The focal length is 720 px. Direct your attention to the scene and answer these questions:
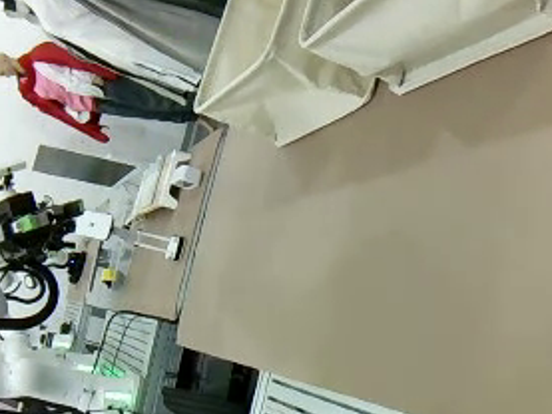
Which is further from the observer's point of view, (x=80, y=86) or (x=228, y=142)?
(x=80, y=86)

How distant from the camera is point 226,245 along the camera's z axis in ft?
3.766

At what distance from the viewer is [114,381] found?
2.147 m

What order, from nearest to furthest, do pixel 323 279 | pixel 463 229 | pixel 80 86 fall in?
1. pixel 463 229
2. pixel 323 279
3. pixel 80 86

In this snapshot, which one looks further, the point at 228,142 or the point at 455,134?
the point at 228,142

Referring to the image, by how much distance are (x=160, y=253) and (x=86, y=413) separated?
1.823 ft

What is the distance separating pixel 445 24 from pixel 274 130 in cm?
43.6

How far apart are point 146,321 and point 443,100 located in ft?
5.909

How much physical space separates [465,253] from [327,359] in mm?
221

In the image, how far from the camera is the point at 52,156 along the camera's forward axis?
2394 millimetres

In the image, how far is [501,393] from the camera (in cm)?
46.9

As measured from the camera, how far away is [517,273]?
49.6 cm

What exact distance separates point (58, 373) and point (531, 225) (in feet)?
5.879

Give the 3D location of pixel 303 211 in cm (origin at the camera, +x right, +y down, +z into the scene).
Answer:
(3.4, 0.6, 89.6)

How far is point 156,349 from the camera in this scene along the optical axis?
2.126m

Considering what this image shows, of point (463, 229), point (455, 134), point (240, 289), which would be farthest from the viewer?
point (240, 289)

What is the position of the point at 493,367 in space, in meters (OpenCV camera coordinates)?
(0.153, 0.112, 0.487)

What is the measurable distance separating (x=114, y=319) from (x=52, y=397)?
846mm

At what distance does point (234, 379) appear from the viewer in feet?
7.345

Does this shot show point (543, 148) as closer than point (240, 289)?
Yes

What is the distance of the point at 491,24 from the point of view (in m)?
0.560

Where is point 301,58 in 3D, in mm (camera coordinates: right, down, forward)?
(25, -161, 778)

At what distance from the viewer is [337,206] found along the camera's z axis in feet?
2.661
